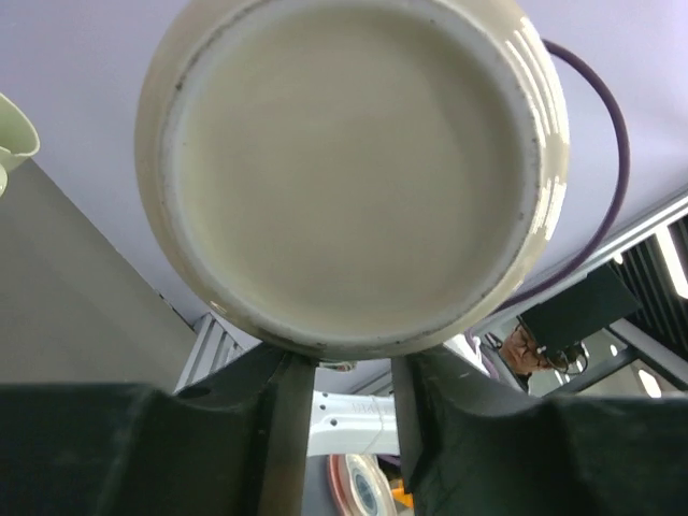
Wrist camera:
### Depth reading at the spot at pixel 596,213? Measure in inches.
~29.7 inches.

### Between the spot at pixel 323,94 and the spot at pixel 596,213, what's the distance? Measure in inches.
~31.8 inches.

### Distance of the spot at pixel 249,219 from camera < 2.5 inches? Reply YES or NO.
NO.

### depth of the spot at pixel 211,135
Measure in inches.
~3.5 inches.

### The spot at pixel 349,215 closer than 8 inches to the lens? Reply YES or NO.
YES.

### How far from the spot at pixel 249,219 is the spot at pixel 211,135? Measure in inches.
~0.8 inches.

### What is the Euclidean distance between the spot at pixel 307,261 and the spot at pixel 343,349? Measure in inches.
~0.9 inches.

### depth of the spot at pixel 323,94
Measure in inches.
~3.4 inches.

